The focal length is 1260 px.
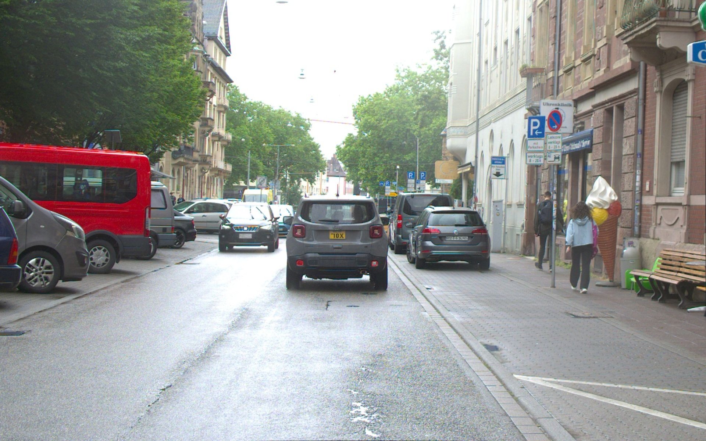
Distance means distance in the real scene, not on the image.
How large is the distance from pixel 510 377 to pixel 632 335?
4084 mm

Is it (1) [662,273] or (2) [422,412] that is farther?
(1) [662,273]

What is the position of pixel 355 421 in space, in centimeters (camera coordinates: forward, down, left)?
(880, 143, -3)

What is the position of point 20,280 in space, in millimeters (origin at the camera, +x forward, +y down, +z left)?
(17008, 861, 4455)

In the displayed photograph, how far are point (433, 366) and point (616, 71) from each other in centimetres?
1627

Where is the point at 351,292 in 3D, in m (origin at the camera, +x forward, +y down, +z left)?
(21.04, 1.27, -0.02)

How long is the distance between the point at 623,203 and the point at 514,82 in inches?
911

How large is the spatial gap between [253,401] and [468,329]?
20.2 ft

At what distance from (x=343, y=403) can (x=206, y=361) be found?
280cm

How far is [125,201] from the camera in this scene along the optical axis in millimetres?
25198

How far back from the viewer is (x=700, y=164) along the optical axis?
20.4 metres

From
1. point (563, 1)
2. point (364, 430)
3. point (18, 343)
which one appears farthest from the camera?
point (563, 1)

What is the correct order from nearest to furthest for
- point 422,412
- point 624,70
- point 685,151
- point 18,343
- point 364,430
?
point 364,430 < point 422,412 < point 18,343 < point 685,151 < point 624,70

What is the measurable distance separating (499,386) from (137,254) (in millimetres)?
16109

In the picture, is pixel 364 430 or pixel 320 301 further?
pixel 320 301

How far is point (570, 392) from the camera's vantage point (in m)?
10.2

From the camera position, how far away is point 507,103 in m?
46.8

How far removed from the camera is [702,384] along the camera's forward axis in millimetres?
10674

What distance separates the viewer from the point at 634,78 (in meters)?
25.0

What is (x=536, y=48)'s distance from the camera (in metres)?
40.3

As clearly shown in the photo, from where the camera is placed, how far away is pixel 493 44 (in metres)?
52.9

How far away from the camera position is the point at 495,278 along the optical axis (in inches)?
1016

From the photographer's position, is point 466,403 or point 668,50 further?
point 668,50
